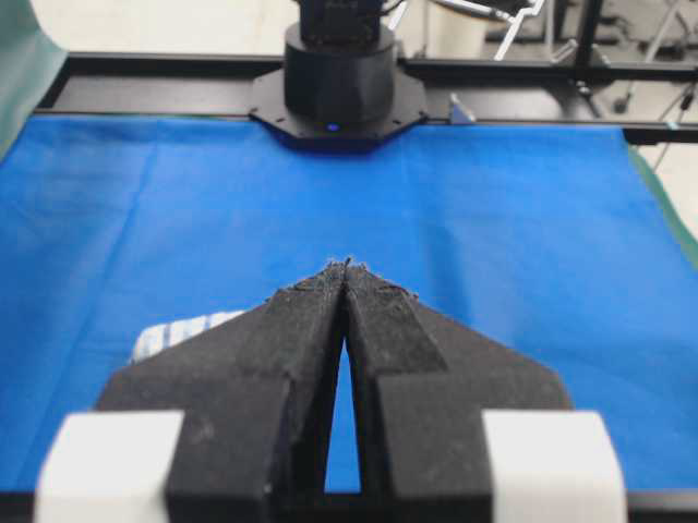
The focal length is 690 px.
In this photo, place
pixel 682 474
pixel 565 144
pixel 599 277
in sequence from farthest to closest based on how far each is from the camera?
1. pixel 565 144
2. pixel 599 277
3. pixel 682 474

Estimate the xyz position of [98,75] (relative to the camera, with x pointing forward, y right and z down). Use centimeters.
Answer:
(94.2, -32.3, -24.6)

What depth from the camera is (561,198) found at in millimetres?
715

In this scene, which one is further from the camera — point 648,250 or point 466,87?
point 466,87

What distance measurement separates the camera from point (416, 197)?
71.2 cm

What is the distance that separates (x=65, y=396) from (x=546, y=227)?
1.487ft

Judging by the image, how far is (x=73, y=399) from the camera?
0.475 meters

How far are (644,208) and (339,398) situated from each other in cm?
41.0

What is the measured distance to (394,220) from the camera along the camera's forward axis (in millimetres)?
676

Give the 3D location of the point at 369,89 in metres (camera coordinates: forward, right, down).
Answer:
(0.783, 0.037, -0.188)

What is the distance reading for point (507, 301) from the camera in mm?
576

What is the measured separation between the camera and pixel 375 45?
772mm

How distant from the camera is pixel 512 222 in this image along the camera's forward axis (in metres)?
0.675

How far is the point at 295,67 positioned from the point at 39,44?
1.037 feet

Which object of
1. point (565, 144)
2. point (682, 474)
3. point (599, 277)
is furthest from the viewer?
point (565, 144)

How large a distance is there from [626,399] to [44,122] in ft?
2.278

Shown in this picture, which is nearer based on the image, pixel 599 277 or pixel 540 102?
pixel 599 277

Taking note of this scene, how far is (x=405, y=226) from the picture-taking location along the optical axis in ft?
2.192

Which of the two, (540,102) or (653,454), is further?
(540,102)

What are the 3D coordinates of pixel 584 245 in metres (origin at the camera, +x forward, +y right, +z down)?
(0.648, 0.231, -0.010)

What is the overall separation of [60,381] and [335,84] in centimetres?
44.2

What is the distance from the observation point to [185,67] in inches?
37.26

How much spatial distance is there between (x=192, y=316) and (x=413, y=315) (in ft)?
1.480
